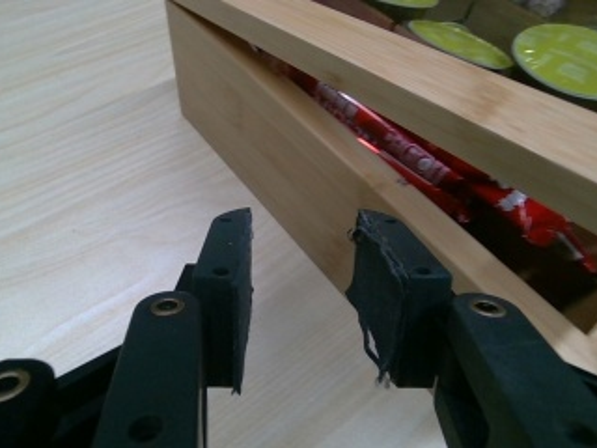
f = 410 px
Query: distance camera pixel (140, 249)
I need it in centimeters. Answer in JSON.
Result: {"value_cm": 19.8}
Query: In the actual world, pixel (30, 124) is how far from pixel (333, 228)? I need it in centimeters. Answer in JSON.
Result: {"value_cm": 20.0}
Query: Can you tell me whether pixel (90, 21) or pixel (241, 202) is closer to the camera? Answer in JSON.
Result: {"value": "pixel (241, 202)"}
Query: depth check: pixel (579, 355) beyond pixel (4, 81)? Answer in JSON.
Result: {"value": false}
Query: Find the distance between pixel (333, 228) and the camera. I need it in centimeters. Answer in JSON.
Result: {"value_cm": 17.4}
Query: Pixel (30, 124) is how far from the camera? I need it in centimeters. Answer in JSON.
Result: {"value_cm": 23.7}
